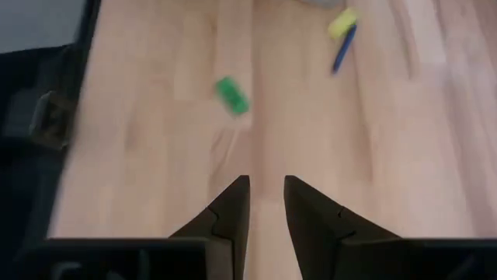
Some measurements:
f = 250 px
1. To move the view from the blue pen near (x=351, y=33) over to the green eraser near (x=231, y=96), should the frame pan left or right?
left
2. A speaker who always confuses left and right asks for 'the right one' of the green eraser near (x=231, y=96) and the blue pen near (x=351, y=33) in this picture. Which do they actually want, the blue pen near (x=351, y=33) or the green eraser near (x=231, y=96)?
the green eraser
